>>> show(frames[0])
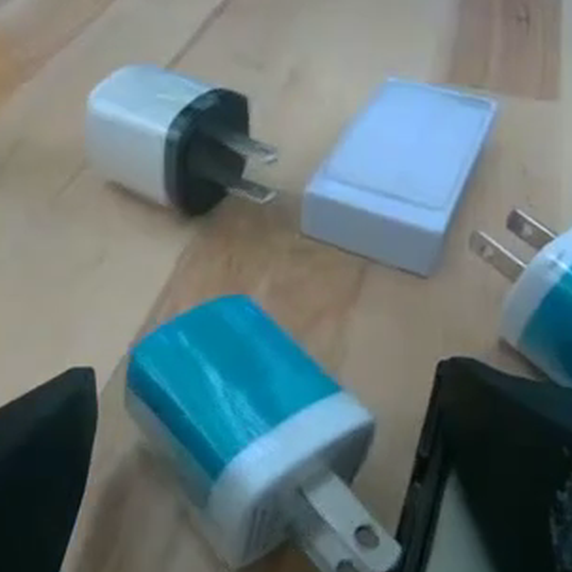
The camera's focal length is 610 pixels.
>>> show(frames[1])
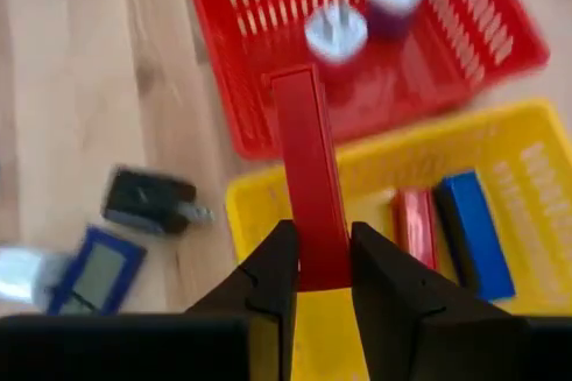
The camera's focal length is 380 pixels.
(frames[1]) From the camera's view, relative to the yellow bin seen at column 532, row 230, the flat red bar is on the left.
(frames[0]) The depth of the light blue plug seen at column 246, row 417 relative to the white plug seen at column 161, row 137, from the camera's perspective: closer.
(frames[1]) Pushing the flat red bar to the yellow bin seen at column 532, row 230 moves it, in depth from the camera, farther
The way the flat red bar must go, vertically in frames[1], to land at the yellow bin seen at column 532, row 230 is down.
